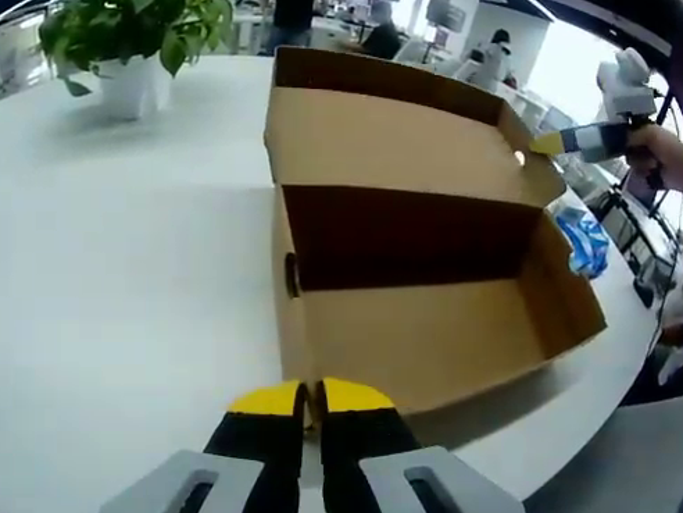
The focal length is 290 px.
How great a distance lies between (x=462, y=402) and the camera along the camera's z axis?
21.2 centimetres

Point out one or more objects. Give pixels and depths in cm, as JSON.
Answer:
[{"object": "shoe box", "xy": [414, 267], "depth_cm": 26.1}, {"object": "tabletop", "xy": [67, 281], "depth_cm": 18.2}]

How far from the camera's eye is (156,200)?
27.6 centimetres

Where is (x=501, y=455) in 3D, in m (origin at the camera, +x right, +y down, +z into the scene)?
(0.144, 0.171, 0.183)

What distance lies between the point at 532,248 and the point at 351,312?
0.748ft

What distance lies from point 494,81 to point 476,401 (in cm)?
370.3

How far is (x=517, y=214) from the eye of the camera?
0.255 metres

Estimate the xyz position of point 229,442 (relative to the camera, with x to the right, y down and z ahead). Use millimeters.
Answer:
(-30, 54, 67)

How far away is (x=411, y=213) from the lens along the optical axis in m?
0.224

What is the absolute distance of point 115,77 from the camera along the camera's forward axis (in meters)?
0.306

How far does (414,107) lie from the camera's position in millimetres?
284

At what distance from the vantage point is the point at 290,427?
7.9 cm

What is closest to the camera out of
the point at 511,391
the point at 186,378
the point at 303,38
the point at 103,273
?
the point at 186,378

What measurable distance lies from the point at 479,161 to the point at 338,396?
0.261m

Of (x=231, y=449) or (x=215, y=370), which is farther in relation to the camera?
(x=215, y=370)

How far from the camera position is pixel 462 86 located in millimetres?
283

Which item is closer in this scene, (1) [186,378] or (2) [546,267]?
(1) [186,378]

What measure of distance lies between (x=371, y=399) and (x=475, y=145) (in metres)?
0.282
